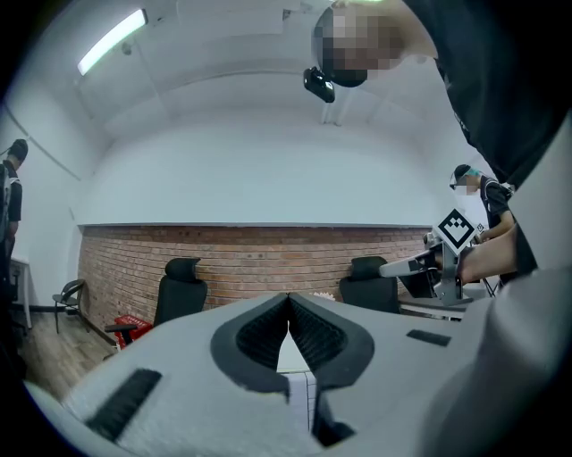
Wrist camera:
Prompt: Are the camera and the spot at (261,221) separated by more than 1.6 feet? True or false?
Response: true

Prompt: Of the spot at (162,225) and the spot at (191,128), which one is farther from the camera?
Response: the spot at (191,128)

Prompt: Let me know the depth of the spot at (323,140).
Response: 4.2 feet

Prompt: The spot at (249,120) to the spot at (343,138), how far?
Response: 3.7 feet

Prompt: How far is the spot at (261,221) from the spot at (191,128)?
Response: 5.1 feet

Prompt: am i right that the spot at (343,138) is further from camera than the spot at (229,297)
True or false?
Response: true

